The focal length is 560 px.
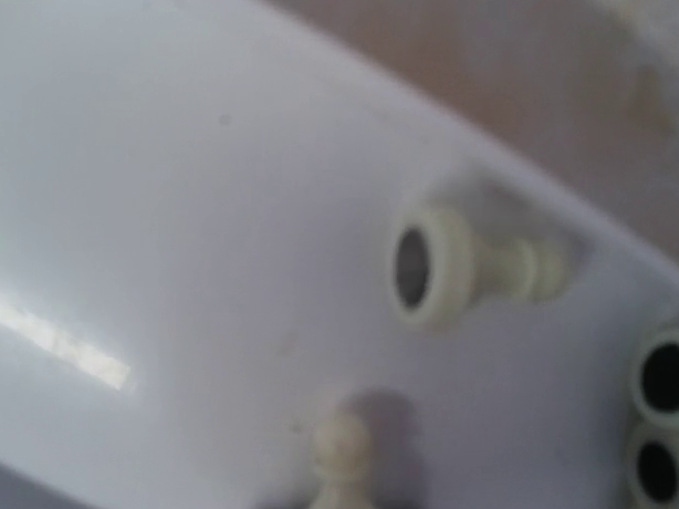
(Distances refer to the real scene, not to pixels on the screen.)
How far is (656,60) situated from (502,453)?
6.5cm

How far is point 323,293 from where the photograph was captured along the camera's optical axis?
3.06 inches

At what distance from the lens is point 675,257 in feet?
0.273

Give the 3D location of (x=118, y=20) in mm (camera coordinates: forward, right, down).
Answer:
(64, -27, -29)

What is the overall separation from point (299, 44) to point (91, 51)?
26mm

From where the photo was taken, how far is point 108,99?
0.067m

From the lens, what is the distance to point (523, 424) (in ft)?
0.284

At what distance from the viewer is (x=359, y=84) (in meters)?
0.069

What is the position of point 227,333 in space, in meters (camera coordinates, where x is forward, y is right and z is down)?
(0.078, -0.016, 0.011)

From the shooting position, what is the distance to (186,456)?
8.4 centimetres

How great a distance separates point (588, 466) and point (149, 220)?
0.082m

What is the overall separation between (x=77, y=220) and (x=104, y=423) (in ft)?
0.106

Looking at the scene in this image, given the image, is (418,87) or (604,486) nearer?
(418,87)

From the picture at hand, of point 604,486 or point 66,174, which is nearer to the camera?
point 66,174

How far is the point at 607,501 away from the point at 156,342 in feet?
0.278

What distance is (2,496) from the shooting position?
84mm

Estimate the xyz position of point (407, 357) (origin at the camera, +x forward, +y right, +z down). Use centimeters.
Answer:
(8.2, 1.0, 1.5)

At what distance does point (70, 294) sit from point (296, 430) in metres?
0.039

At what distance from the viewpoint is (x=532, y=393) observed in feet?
0.281

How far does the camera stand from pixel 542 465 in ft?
0.294
